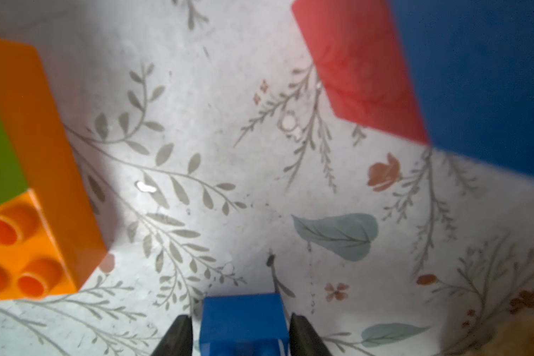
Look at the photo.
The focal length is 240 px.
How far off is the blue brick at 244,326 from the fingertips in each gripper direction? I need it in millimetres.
Right by 1 mm, up by 12 mm and back by 7 mm.
